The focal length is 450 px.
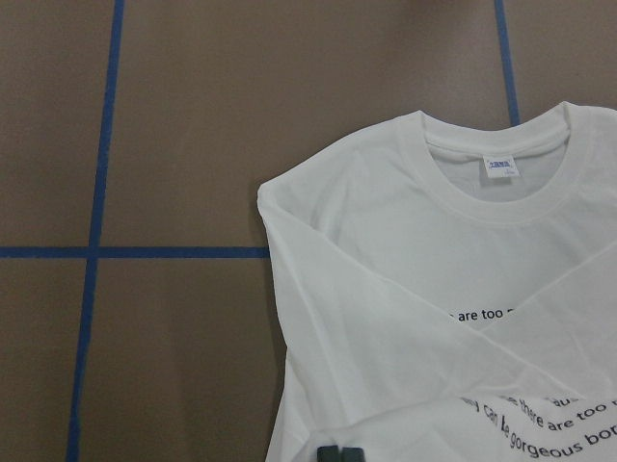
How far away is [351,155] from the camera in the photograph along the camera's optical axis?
1.403 ft

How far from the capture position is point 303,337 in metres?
0.372

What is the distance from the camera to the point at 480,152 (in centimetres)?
43.4

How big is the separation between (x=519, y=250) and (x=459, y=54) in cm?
20.9

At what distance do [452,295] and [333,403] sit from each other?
14.0 cm

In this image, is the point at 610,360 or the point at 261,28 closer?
the point at 610,360

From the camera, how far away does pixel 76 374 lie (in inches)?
14.65

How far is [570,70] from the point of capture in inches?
18.16

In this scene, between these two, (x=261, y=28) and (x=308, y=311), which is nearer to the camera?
(x=308, y=311)

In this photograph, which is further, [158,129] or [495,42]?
[495,42]

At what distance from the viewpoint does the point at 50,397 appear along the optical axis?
0.367 m

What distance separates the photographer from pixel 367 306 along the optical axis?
1.269 feet

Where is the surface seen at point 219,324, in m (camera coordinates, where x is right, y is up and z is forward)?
(-0.077, -0.079, 0.387)

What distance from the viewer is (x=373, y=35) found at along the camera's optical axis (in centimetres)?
46.1

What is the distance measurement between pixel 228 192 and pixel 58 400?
225 millimetres

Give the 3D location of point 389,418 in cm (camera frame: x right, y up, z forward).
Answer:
(3.8, -8.8, 21.3)

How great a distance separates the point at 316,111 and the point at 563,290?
0.925ft

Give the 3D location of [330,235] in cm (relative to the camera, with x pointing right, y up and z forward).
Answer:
(1.9, -0.1, 40.6)

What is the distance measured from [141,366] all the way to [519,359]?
0.322 m

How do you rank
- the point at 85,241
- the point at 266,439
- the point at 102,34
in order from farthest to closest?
1. the point at 102,34
2. the point at 85,241
3. the point at 266,439

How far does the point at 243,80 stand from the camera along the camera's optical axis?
0.442 meters

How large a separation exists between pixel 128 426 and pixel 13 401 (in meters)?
0.098

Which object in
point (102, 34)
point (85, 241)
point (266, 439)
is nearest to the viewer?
point (266, 439)
